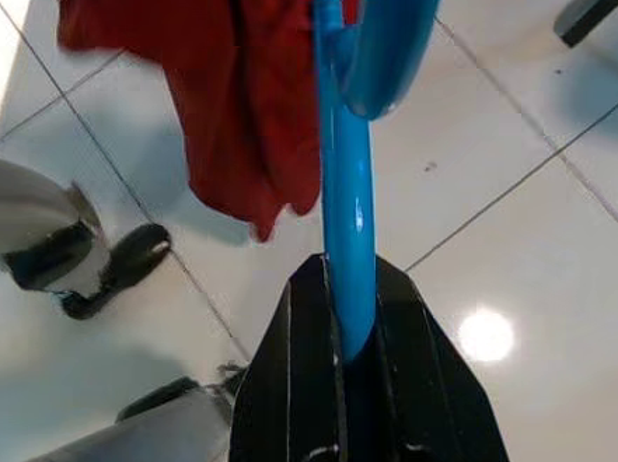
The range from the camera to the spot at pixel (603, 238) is 83.4 centimetres.
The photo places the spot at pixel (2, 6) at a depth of 92.3 centimetres.
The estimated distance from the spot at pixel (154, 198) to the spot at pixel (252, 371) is 82.4 centimetres.
